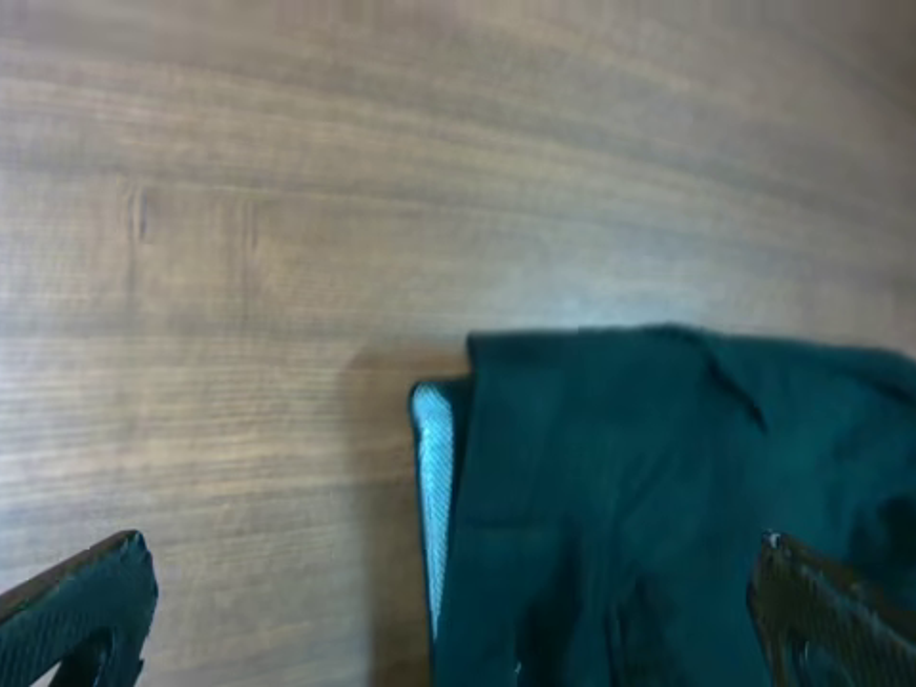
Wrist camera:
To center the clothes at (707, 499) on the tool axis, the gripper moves 4.5in to the right and 4.5in down.
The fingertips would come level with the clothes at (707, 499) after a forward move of 6.0in.
